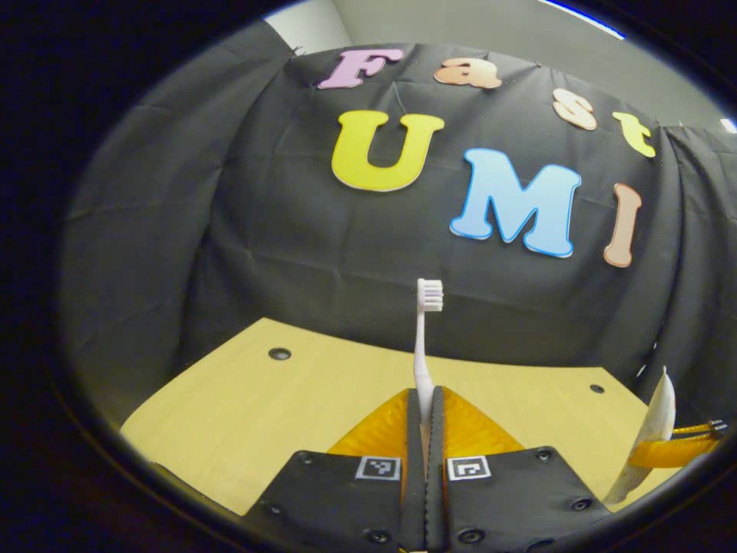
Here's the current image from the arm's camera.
Not the pixel distance, the real one: how far is pixel 272,388 from the white toothbrush at 424,380?
(A) 435 millimetres (B) 944 millimetres
-> (A) 435 millimetres
depth of the white toothbrush at 424,380
(A) 130 millimetres (B) 69 millimetres (C) 37 millimetres
-> (A) 130 millimetres
What distance is pixel 519,336 from the camera at?
(A) 481 millimetres (B) 692 millimetres
-> (B) 692 millimetres
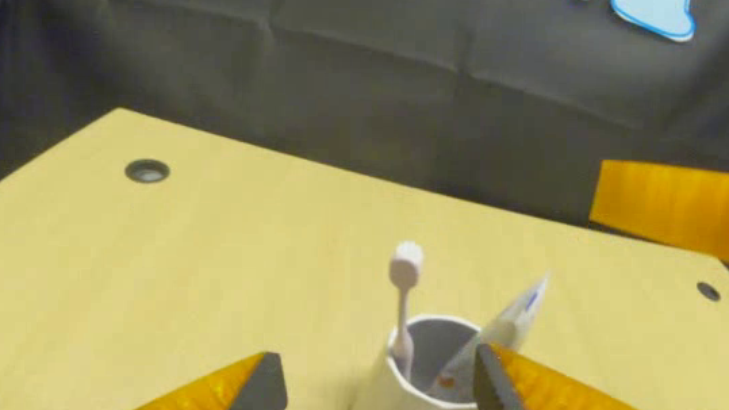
Not the pixel distance, the real one: how far is the cup at 399,398 from the desk at 115,271?
(A) 579 millimetres (B) 294 millimetres (C) 150 millimetres
-> (B) 294 millimetres
depth of pixel 667,80
(A) 965 millimetres (B) 1432 millimetres (C) 650 millimetres (D) 2126 millimetres
-> (C) 650 millimetres
What distance is the desk at 115,271 from the camera at?
(A) 694 millimetres (B) 368 millimetres
-> (B) 368 millimetres
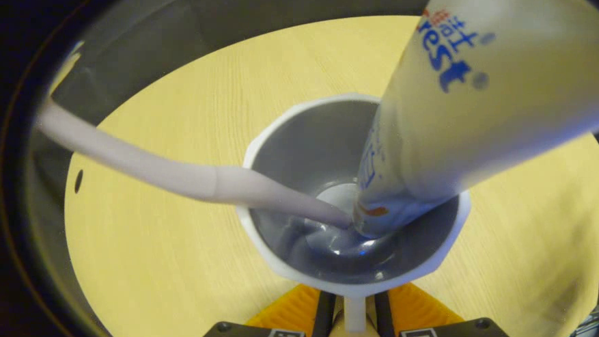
Not the pixel distance, the real one: how far is pixel 332,240 from pixel 240,120?
(A) 172 millimetres (B) 291 millimetres
-> (A) 172 millimetres
depth of pixel 288,91
(A) 237 millimetres (B) 518 millimetres
-> (A) 237 millimetres
What distance is pixel 341,141 from the camera at?
(A) 107 millimetres (B) 67 millimetres
-> (A) 107 millimetres
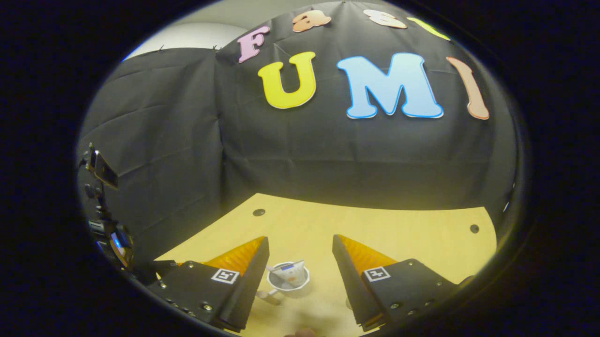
Not the pixel distance, the real one: how far is pixel 340,215 from the wall at 327,154?
(A) 160 millimetres (B) 89 millimetres (C) 512 millimetres (D) 286 millimetres
-> (D) 286 millimetres
depth of the wall at 327,154
(A) 2233 millimetres (B) 629 millimetres (C) 4208 millimetres (D) 1185 millimetres
-> (B) 629 millimetres
What distance is pixel 375,157 from the camera at?
(A) 1014 millimetres (B) 136 millimetres (C) 266 millimetres (D) 520 millimetres
-> (D) 520 millimetres
